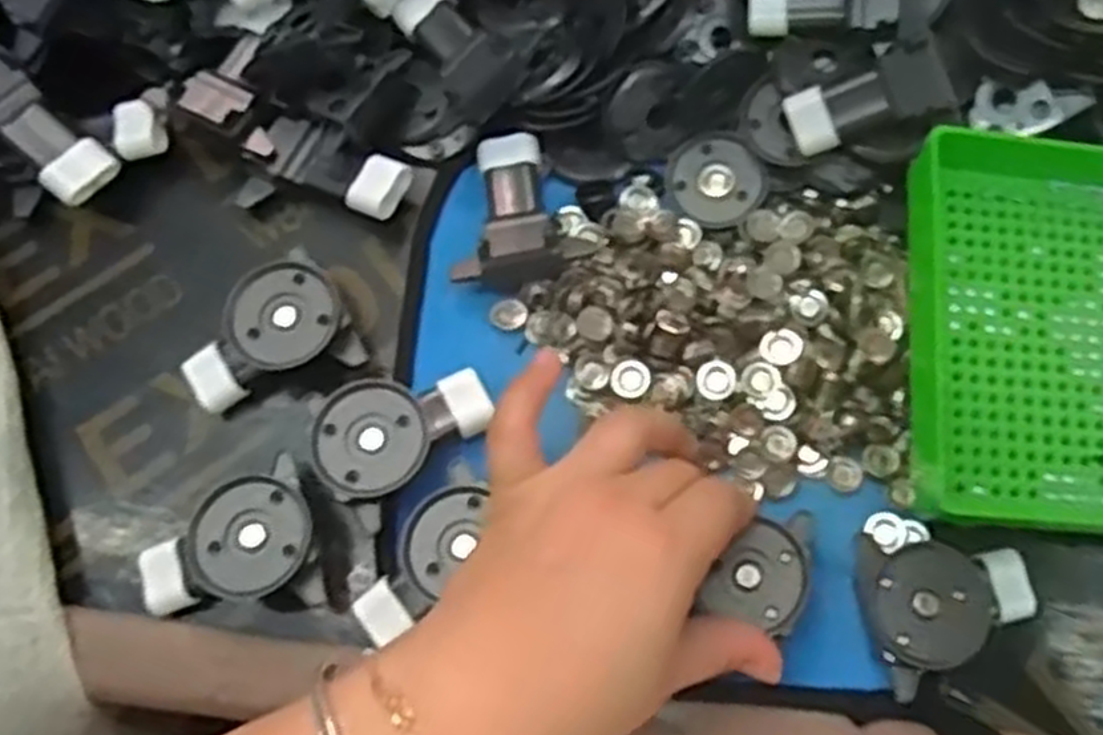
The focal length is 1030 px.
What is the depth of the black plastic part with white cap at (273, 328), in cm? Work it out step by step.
Edges: (179, 369), (349, 306)
True size ≈ 7.2 cm
Size in pixels = sqrt((349 - 179)^2 + (369 - 306)^2) = 181 px
Distance from the camera = focal length * true size / size in pixels = 1030 * 7.2 / 181 = 41.0 cm
